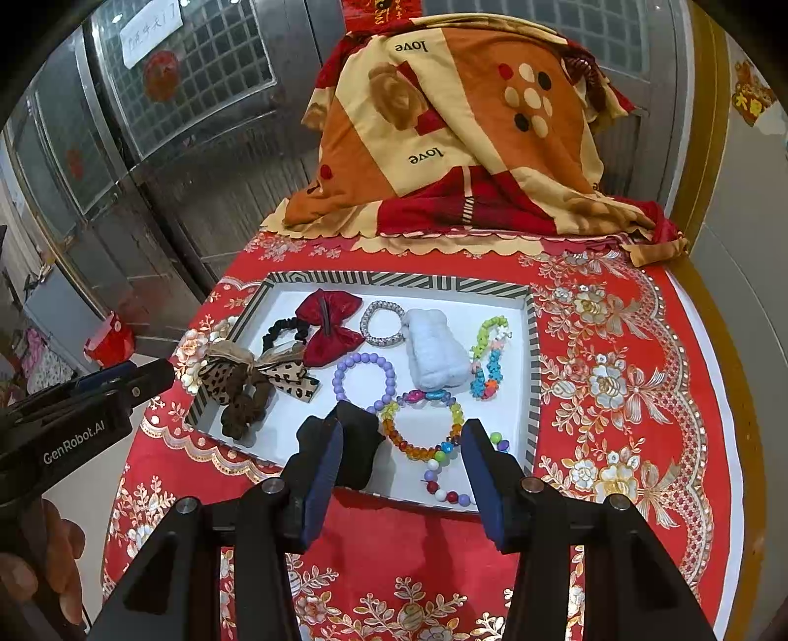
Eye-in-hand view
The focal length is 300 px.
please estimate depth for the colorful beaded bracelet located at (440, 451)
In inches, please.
9.3 in
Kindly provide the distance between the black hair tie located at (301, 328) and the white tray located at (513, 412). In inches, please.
9.6 in
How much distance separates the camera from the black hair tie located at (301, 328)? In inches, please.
13.4 in
